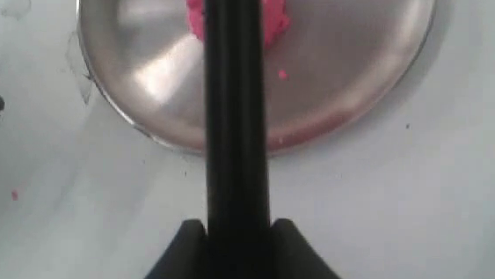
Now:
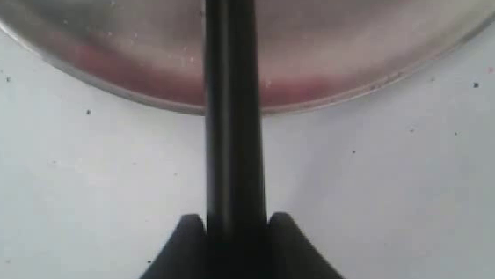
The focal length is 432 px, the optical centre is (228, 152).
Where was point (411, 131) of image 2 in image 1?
[366, 163]
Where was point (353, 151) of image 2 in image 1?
[333, 181]
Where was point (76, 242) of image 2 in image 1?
hidden
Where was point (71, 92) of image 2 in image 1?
[166, 173]
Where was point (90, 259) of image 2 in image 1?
hidden
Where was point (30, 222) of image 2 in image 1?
[146, 253]
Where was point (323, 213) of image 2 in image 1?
[322, 223]
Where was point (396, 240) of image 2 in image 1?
[375, 235]
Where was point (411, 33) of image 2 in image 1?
[347, 108]
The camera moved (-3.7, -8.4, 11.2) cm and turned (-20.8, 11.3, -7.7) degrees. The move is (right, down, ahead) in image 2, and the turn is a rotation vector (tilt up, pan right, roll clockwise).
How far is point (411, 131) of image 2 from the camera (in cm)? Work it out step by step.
Match in image 1: (366, 163)
Lens distortion: small
With the camera's turn undone = (366, 163) rotated by (20.8, -11.3, 7.7) degrees = (289, 17)
Shift in x = 289 - 411 = -122 px
Pixels from centre = 289 - 228 = 61 px
Depth = (focal length * move right - pixels from centre * move ahead) / shift = (432 * (-3.7) - 61 * 11.2) / (-122) = (-1598.4 - 683.2) / (-122) = -2281.6 / (-122) = 18.7 cm
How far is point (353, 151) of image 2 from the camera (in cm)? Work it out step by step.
Match in image 1: (333, 181)
Lens distortion: small
With the camera's turn undone = (333, 181) rotated by (20.8, -11.3, 7.7) degrees = (253, 30)
Shift in y = 30 - 151 = -121 px
Pixels from centre = 30 - 152 = -122 px
Depth = (focal length * move down - pixels from centre * move ahead) / shift = (432 * (-8.4) - (-122) * 11.2) / (-121) = (-3628.8 - (-1366.4)) / (-121) = -2262.4 / (-121) = 18.7 cm
